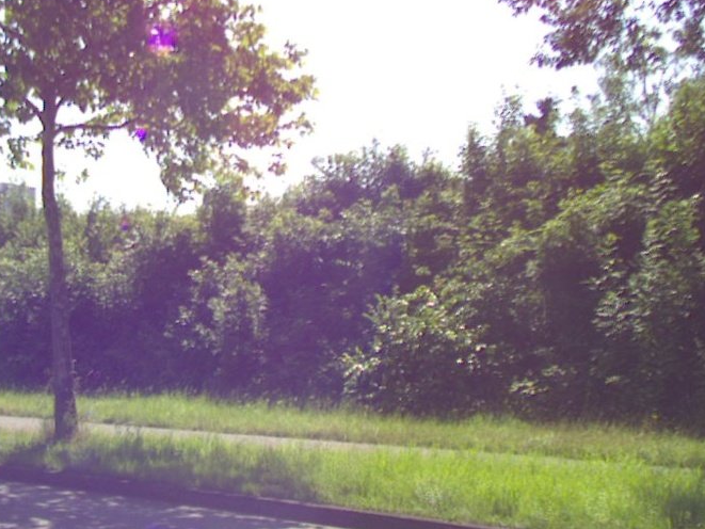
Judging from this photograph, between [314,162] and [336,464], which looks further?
[314,162]

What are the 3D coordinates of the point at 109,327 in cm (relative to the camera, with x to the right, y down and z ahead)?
(-649, 164, 2817)

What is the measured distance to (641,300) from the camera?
24.4 metres

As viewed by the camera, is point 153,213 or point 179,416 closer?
point 179,416

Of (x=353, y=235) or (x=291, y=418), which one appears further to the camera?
(x=353, y=235)

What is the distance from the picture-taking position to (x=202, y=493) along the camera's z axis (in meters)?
10.7

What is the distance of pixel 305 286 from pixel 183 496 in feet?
56.5

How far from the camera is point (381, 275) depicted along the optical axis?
2773cm

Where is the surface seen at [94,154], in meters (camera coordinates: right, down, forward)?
(-4.36, -1.86, 17.86)

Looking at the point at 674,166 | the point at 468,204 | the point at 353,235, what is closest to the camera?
the point at 674,166

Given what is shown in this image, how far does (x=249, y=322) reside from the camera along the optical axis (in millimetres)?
25592

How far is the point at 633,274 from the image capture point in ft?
82.4

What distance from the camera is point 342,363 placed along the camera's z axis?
25308mm

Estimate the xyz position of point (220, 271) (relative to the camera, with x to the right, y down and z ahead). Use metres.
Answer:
(-3.69, 0.17, 30.04)

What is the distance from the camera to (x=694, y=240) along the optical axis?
21.9 meters

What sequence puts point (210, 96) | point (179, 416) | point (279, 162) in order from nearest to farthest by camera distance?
point (210, 96) → point (279, 162) → point (179, 416)

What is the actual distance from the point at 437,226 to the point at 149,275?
7.90m

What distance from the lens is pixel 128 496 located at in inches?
437

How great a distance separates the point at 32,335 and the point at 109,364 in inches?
126

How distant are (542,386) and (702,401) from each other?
120 inches

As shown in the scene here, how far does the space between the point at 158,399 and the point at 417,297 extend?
282 inches

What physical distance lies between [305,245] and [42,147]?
11.1m

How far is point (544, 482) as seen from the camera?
10779mm
